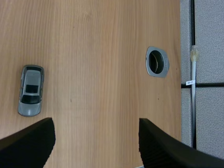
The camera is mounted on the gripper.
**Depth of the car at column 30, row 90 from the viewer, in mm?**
About 192 millimetres

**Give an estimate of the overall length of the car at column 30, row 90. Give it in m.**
About 0.068 metres

